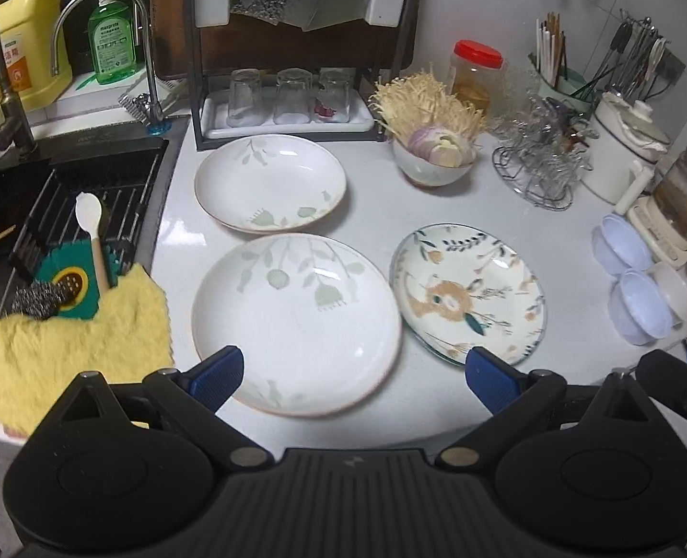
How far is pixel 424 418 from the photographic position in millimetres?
304

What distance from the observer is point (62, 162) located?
1.467 feet

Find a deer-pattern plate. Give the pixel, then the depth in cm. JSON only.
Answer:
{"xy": [469, 295], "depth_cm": 38.2}

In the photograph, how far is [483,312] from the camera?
370mm

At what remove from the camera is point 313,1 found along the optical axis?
350mm

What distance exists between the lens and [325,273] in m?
0.367

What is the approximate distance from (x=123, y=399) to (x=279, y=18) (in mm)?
456

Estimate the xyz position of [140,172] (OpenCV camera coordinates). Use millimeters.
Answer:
(-337, -173, 507)

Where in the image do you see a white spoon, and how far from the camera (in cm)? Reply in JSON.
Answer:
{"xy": [90, 219], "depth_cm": 44.6}

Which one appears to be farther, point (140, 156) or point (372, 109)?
point (372, 109)

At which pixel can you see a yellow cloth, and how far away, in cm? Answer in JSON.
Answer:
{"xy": [73, 344], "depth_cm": 28.1}

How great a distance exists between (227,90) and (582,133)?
611 millimetres

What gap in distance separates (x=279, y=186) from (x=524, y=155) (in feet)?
1.287

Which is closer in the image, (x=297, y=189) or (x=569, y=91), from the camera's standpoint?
(x=297, y=189)

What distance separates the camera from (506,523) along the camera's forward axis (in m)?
0.042

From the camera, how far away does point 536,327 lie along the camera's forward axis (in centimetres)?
34.6

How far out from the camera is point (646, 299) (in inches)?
15.99

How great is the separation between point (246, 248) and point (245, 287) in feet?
0.127

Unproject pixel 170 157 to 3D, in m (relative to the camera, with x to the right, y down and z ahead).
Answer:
(-0.257, -0.177, 0.467)

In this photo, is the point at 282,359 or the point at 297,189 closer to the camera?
the point at 282,359
